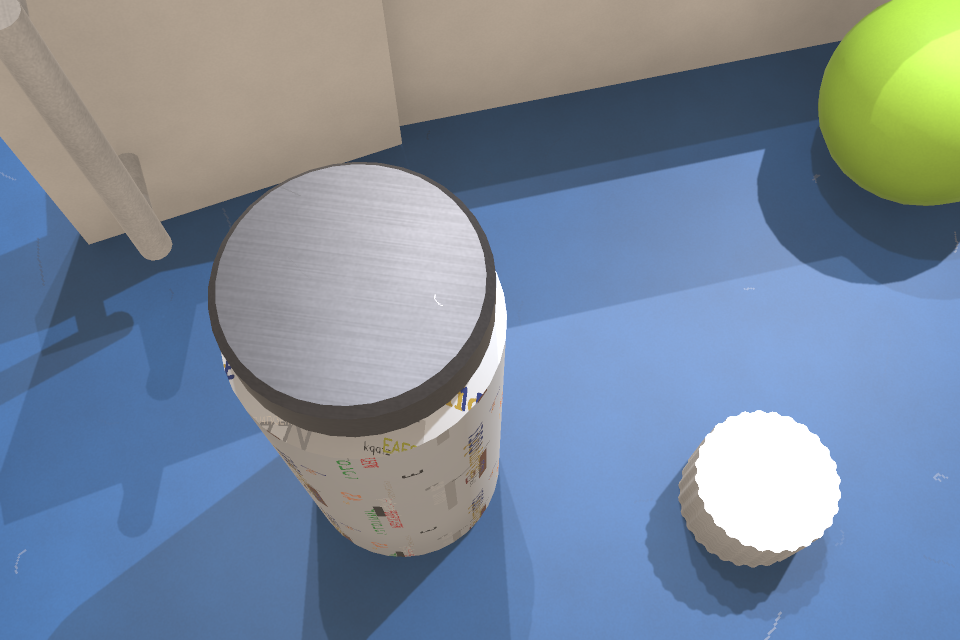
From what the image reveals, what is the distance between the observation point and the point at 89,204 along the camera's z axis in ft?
1.041

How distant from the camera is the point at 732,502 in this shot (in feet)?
0.890

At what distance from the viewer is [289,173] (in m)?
0.345

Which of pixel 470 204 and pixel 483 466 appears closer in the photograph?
pixel 483 466

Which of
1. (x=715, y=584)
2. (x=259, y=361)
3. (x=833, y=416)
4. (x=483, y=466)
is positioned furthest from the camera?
(x=833, y=416)

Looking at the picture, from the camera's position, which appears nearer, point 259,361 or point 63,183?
point 259,361

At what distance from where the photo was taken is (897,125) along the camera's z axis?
0.298 metres

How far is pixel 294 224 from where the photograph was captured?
7.13 inches

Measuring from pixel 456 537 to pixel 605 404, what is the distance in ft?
0.233

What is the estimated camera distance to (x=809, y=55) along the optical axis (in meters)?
0.376

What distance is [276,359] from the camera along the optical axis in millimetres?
169

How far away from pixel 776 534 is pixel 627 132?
171 millimetres

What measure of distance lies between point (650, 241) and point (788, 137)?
7.6cm

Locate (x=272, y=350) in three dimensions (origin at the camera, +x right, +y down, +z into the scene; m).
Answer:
(-0.039, 0.006, 0.170)

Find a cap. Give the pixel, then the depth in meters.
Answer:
(759, 489), 0.273 meters

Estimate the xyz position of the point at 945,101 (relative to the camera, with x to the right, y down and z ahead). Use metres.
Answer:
(0.151, -0.071, 0.289)

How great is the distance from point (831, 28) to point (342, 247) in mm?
280

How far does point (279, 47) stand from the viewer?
286 mm
